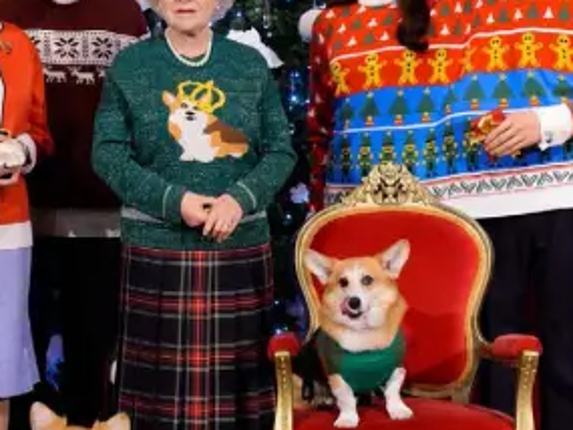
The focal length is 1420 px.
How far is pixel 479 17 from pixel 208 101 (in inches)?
34.8

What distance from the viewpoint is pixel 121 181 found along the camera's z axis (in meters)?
3.65

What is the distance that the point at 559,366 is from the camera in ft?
13.4

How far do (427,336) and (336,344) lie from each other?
1.24 ft

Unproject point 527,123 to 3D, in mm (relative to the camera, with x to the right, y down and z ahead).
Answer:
(657, -249, 3883)

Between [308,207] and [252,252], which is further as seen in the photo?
[308,207]

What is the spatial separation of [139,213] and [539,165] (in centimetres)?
115

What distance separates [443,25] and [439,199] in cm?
51

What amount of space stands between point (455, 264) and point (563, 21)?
745 mm

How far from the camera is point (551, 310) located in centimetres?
406

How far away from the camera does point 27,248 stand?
3.92 meters

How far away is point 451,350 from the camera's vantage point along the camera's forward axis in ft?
12.9

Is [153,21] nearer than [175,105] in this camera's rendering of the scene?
No

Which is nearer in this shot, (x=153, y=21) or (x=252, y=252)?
(x=252, y=252)

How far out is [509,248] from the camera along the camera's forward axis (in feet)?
13.4

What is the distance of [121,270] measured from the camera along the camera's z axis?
3845 mm

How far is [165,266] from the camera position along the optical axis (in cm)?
370

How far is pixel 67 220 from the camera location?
424 cm

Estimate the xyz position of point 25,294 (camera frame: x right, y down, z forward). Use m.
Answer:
(-0.72, 0.22, 3.91)

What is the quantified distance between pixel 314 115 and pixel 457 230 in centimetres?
63

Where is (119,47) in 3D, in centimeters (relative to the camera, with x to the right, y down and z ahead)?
(-50, -50, 429)
